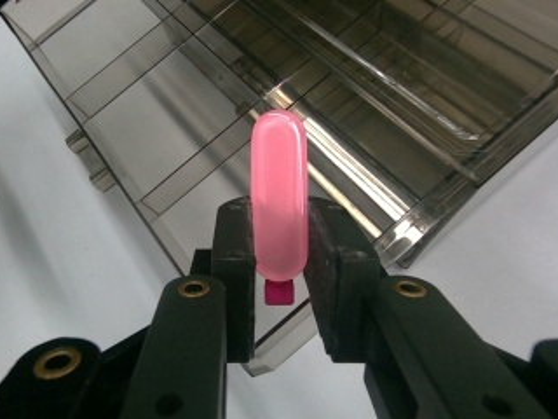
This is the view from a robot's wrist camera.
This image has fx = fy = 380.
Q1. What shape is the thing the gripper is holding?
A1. It is a long, narrow shape with rounded ends.

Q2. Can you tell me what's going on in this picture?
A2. A black gripper is holding a glossy pink object above a clear, smoky plastic container with compartments on a white surface.

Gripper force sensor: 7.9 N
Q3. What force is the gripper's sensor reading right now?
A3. The gripper force sensor reads 7.9 N.

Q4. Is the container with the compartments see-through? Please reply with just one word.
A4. Yes

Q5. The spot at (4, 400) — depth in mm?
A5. Roughly 47mm.

